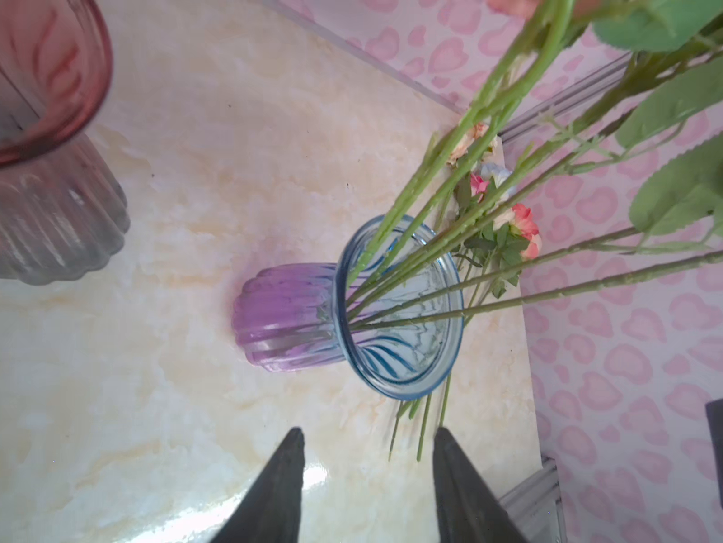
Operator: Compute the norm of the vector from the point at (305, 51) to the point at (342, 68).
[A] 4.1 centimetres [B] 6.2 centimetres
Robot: [B] 6.2 centimetres
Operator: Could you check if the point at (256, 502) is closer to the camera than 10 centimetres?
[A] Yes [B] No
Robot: [A] Yes
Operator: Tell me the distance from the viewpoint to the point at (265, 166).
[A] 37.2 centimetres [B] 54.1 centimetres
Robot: [A] 37.2 centimetres
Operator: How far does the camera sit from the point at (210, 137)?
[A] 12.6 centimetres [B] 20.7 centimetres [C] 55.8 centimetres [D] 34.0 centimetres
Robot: [D] 34.0 centimetres
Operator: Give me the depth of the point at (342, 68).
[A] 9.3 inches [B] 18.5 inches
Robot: [B] 18.5 inches
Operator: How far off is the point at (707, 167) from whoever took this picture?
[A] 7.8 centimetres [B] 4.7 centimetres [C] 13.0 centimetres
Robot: [C] 13.0 centimetres
